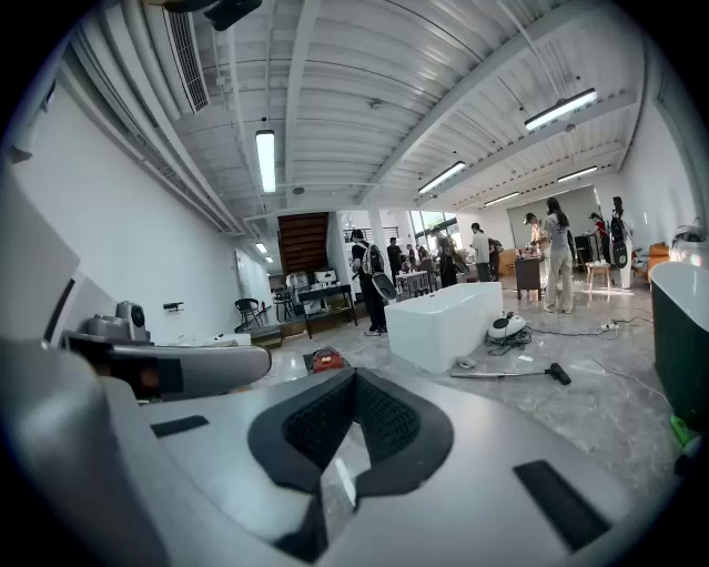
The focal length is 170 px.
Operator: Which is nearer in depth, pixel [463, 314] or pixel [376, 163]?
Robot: It's pixel [463, 314].
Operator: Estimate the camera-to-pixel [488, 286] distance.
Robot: That's 1.76 m.
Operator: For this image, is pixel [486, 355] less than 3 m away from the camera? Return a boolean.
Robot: true
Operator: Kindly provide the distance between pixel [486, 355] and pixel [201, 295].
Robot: 3.83 m or so.
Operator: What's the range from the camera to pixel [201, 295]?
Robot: Its depth is about 2.11 m.
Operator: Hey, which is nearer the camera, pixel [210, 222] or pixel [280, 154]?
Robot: The nearer one is pixel [280, 154].
